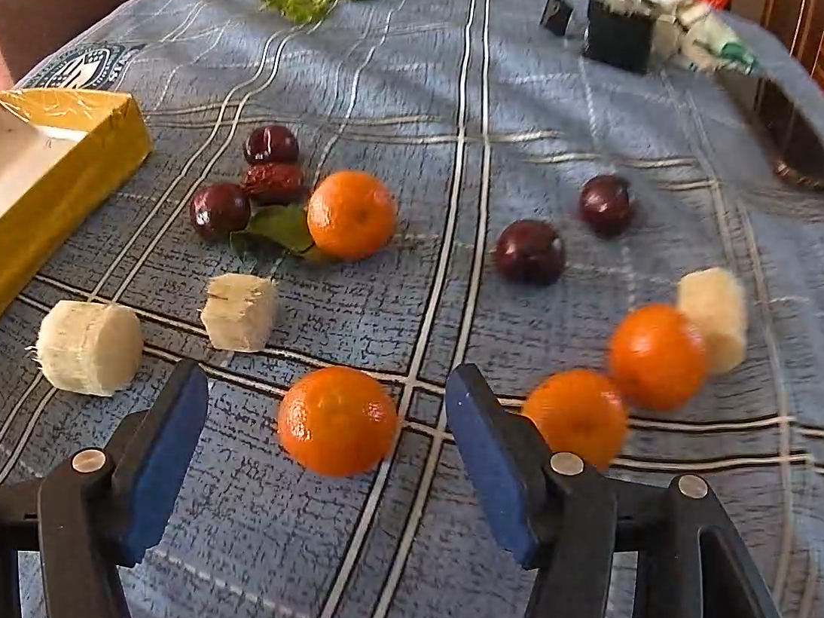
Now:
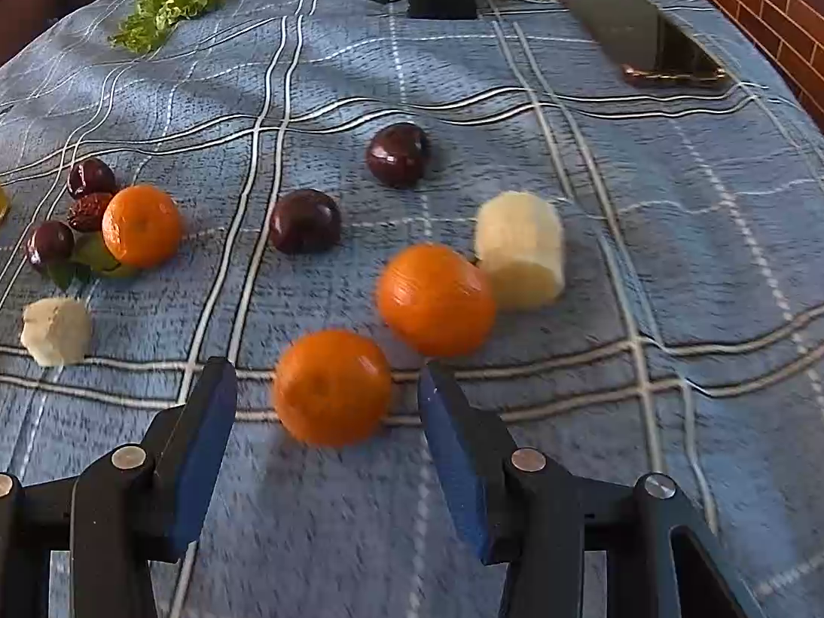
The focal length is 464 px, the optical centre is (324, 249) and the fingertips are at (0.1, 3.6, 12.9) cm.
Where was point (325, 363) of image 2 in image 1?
[589, 401]
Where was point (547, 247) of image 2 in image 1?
[740, 324]
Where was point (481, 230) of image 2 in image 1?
[685, 297]
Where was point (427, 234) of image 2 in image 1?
[630, 288]
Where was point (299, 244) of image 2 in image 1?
[525, 273]
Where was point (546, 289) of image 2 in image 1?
[730, 362]
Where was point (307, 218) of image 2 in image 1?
[538, 249]
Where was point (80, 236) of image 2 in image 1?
[260, 207]
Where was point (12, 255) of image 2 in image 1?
[156, 207]
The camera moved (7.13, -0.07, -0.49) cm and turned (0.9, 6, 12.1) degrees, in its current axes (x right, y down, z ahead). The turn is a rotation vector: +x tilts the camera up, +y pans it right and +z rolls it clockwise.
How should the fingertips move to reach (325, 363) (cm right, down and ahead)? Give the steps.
In image 1: (589, 401)
Lens distortion: too large to triangulate
Estimated depth: about 12.4 cm
Right of the camera = (x - centre x) * depth / focal length = (325 - 324) * 12.4 / 464 = 0.0 cm
Down from the camera = (y - centre y) * depth / focal length = (363 - 249) * 12.4 / 464 = 3.0 cm
From the fingertips = (right, down, depth) - fingertips = (0.0, 3.0, 12.4) - (0.1, 3.6, 12.9) = (-0.1, -0.6, -0.5) cm
Between the fingers? yes
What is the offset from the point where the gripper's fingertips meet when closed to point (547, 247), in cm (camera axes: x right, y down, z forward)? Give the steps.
In image 1: (740, 324)
Lens distortion: too large to triangulate
Estimated depth: about 13.8 cm
Right of the camera: about 7.2 cm
Down from the camera: about 0.0 cm
From the fingertips = (right, down, depth) - fingertips = (7.2, 0.0, 13.8) - (0.1, 3.6, 12.9) = (7.1, -3.6, 0.9) cm
Between the fingers? no
